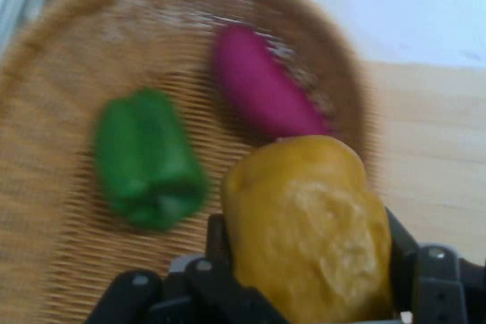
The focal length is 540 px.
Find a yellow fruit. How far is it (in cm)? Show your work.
Location: (308, 234)
Endpoints: (229, 239), (388, 223)
Apparent size = √((388 - 229)² + (239 - 223)²) = 160 px
Physical size ≈ 4.5 cm
Distance = focal length · physical size / apparent size = 540 · 4.5 / 160 = 15.2 cm
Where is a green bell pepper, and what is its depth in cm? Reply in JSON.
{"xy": [147, 158], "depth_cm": 32.8}
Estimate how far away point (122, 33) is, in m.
0.41
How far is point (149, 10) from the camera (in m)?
0.40
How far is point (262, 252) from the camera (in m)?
0.15
